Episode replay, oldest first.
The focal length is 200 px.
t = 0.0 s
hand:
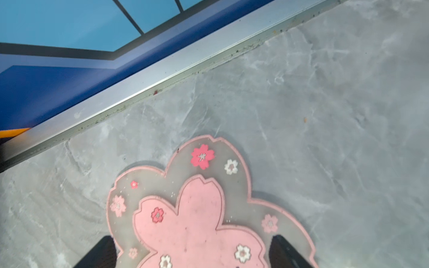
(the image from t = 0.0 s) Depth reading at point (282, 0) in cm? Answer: 17.8 cm
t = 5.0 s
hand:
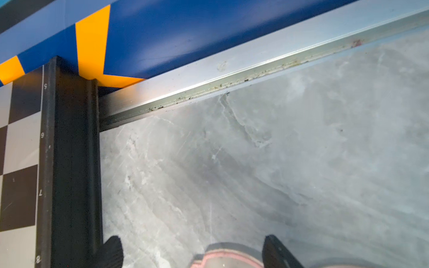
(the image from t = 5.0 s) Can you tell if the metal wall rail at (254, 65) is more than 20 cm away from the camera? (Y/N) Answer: N
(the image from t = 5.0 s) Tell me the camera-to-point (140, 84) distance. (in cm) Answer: 17.7 cm
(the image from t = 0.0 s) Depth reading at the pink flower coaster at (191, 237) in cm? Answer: 14.7 cm
